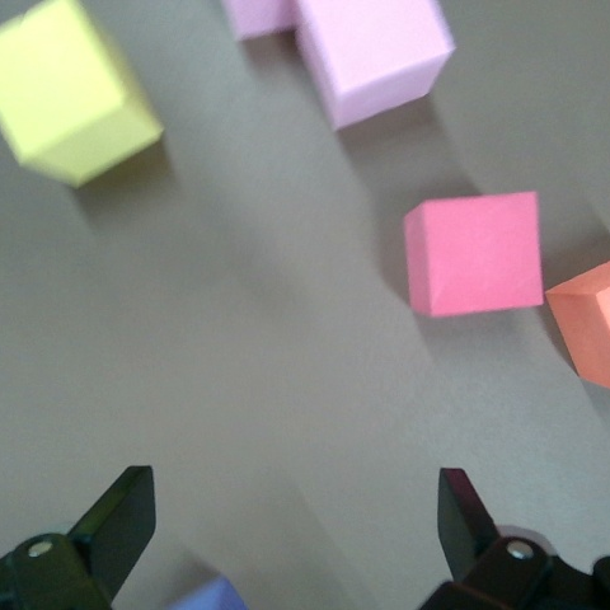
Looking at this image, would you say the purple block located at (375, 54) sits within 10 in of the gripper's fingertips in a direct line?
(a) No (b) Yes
(b)
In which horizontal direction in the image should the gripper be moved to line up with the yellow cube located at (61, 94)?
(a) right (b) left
(b)
